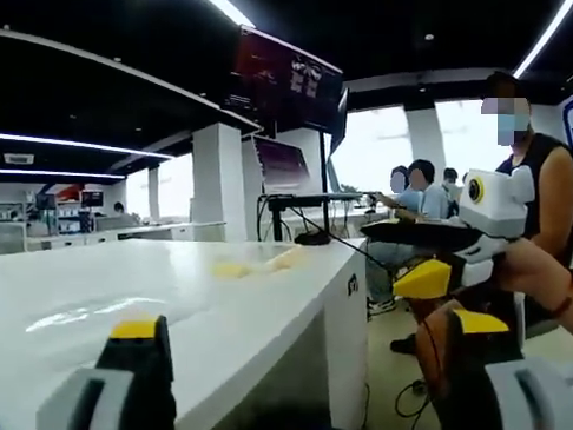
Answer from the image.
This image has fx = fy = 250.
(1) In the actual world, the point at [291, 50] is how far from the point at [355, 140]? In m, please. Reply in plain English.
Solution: The point at [291, 50] and the point at [355, 140] sit about 3.831 m from each other.
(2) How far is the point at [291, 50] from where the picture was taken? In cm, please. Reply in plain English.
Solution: Relative to the camera, the point at [291, 50] sits at a depth of 90.0 cm.
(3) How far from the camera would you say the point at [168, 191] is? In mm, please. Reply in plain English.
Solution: The distance between the lens and the point at [168, 191] is 5325 mm.
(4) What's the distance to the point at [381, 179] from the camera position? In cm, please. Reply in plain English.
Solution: Seen from the camera, the point at [381, 179] lies at a depth of 427.3 cm.
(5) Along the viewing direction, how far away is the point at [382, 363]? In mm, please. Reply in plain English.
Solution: In this image, the depth of the point at [382, 363] is roughly 1050 mm.
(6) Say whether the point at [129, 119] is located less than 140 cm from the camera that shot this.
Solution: Nope
